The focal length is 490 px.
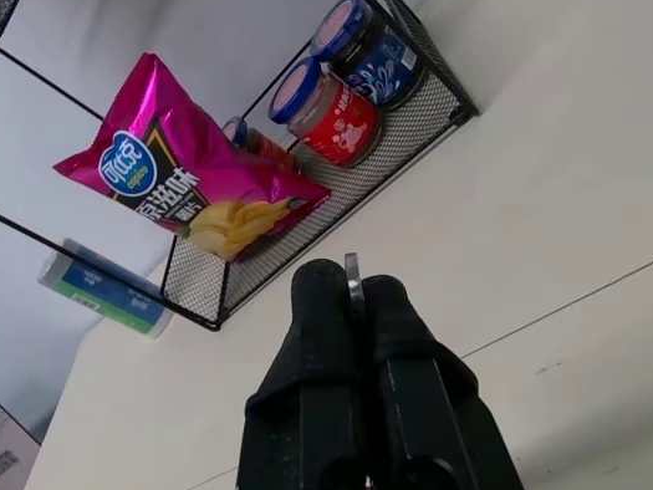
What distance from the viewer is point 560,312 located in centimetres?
21.1

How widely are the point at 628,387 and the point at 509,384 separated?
4.6 centimetres

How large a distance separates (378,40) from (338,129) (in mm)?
72

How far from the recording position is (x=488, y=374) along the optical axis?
0.220m

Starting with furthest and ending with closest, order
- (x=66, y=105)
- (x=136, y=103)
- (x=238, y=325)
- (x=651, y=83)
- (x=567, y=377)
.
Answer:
(x=66, y=105) → (x=238, y=325) → (x=136, y=103) → (x=651, y=83) → (x=567, y=377)

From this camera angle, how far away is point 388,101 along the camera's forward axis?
1.332ft

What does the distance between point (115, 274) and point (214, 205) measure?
0.222 m

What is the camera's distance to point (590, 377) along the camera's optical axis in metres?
0.188

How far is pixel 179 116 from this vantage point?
359 mm

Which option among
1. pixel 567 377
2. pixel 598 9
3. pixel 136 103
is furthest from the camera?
pixel 136 103

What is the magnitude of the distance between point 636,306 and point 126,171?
34.1 cm

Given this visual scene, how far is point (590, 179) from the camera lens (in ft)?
0.775

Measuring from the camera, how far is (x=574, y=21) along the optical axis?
0.306m

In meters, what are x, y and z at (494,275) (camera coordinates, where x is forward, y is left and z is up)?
(0.248, -0.084, -0.015)

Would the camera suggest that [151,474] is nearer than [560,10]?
No

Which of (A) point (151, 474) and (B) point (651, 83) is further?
(A) point (151, 474)

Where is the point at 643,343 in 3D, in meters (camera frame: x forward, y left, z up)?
(0.181, -0.115, -0.036)

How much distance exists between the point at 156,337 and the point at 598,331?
500 millimetres

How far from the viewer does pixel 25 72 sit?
0.537m

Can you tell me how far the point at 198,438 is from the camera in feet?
1.253

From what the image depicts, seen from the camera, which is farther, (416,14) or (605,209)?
(416,14)

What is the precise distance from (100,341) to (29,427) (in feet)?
1.836

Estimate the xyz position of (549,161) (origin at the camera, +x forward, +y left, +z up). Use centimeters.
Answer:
(26.2, -11.6, 4.4)
